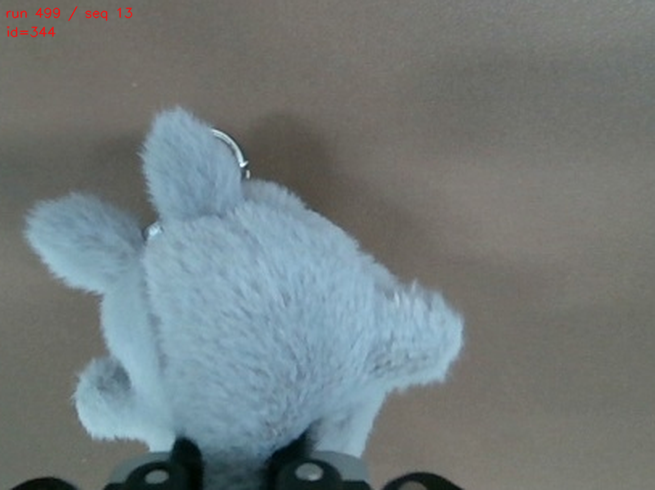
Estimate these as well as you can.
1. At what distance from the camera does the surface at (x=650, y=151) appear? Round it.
18 cm
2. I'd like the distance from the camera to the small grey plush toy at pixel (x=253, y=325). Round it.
12 cm
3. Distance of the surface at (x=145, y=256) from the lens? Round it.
12 cm
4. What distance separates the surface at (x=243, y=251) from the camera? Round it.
12 cm
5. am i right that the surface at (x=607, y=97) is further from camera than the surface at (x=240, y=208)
Yes
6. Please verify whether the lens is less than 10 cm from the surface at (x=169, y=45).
No
